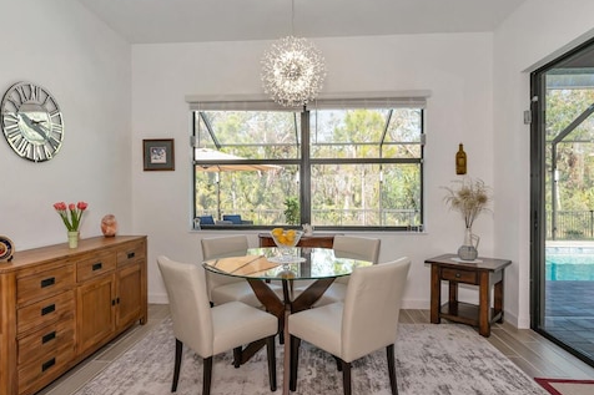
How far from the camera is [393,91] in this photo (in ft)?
13.2

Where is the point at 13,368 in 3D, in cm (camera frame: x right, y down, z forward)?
(-158, 95, 198)

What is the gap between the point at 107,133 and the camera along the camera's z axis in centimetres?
378

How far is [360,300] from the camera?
6.29ft

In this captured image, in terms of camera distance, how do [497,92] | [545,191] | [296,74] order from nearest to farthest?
[296,74] → [545,191] → [497,92]

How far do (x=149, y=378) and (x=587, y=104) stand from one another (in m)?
3.80

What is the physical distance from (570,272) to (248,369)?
2702 mm

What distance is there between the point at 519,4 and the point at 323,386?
3.72m

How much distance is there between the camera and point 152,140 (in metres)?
4.25

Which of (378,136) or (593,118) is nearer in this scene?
(593,118)

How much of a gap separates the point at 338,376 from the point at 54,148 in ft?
9.38

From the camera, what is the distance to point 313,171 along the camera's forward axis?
14.0ft

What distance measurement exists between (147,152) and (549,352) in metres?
4.38

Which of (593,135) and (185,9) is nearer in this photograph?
(593,135)

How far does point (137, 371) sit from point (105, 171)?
2.08 m

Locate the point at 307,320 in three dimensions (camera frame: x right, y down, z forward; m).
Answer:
(0.06, 0.74, 2.16)

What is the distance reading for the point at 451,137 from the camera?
4.02 meters

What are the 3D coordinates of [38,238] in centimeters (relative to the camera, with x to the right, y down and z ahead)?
(-202, 32, 281)

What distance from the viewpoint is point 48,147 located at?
293 centimetres

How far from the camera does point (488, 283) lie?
10.6 feet

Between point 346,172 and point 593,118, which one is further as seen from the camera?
point 346,172

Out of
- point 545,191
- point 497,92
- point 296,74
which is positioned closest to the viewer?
point 296,74

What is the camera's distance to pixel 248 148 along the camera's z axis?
4325mm
